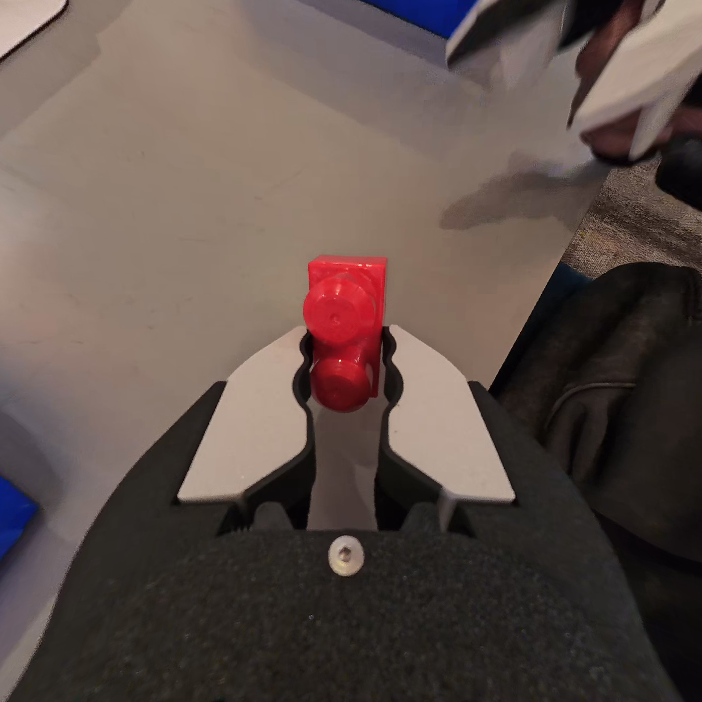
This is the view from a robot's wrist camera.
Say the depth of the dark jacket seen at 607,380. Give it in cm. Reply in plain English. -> Looks like 23.1 cm.
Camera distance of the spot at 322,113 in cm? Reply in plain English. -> Its depth is about 24.3 cm.
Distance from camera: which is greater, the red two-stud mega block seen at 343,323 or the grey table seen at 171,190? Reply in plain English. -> The grey table, I'd say.
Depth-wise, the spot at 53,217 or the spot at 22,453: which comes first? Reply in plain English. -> The nearer one is the spot at 22,453.
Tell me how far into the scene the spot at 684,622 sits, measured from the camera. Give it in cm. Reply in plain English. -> It's roughly 15.8 cm from the lens.
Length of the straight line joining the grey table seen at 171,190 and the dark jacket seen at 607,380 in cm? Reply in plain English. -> Somewhere around 36.9 cm.
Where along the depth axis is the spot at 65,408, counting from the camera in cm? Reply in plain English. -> About 18.6 cm.
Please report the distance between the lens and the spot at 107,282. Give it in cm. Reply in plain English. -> The camera is 20.7 cm from the spot at 107,282.
